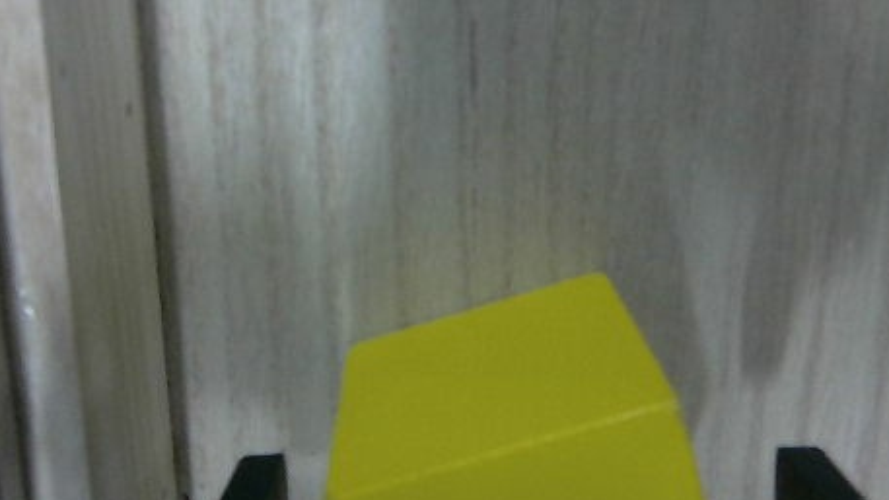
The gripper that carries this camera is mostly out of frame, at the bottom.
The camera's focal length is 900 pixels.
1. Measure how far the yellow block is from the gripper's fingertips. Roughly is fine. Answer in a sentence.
The gap between the jaw tips and the yellow block is about 0.04 m.
